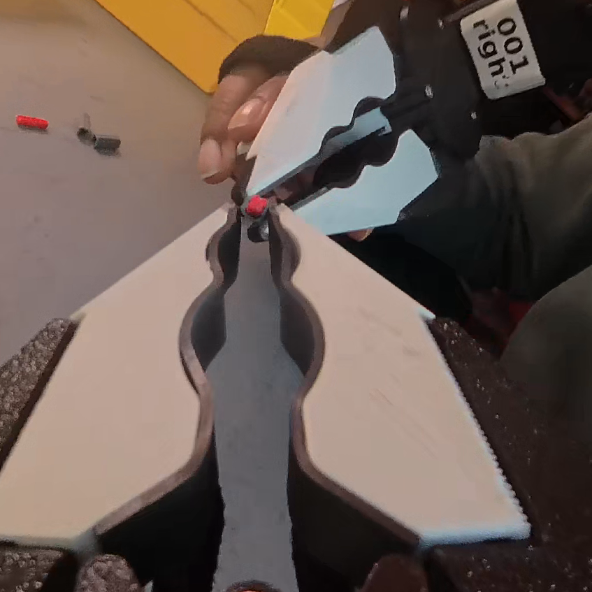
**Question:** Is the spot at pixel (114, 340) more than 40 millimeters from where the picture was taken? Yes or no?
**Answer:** yes

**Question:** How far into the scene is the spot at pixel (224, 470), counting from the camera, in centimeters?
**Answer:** about 22.1 centimeters

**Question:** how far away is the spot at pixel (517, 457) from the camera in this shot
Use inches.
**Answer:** about 3.0 inches

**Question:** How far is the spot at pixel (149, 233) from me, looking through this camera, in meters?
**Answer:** about 0.287 meters

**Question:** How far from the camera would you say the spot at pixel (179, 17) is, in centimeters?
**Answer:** about 41.8 centimeters

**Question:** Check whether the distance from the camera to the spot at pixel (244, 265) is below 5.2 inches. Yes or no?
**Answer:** no

